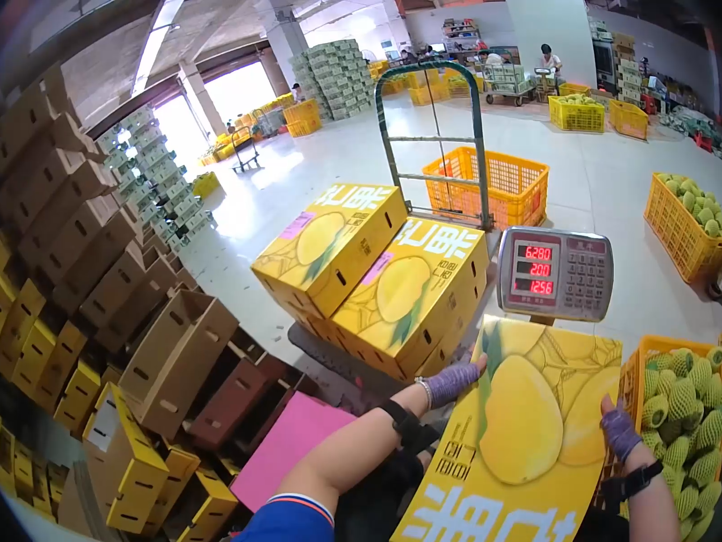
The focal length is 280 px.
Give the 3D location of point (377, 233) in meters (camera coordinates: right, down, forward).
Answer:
(0.045, -0.106, 0.770)

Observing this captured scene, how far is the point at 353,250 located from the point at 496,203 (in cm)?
82.2

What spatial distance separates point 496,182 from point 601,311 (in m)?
1.245

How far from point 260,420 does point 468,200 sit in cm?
128.0

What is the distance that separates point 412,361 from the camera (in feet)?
2.013

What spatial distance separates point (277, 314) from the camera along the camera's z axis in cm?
144.0

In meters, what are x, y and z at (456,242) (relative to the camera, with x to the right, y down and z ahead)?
(0.261, -0.080, 0.727)

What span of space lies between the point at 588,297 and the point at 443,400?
13.06 inches

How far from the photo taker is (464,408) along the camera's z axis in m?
0.376

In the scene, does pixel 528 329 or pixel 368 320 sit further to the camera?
pixel 368 320

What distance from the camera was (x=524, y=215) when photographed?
3.519 ft

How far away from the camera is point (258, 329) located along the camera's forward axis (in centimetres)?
134.9

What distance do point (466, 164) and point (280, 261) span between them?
4.297ft

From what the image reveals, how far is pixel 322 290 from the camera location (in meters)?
0.666

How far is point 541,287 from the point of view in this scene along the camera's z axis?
1.437 feet

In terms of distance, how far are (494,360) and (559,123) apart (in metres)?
2.773

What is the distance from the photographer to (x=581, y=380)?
12.32 inches

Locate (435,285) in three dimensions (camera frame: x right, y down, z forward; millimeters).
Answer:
(179, 33, 650)

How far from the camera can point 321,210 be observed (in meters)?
0.862
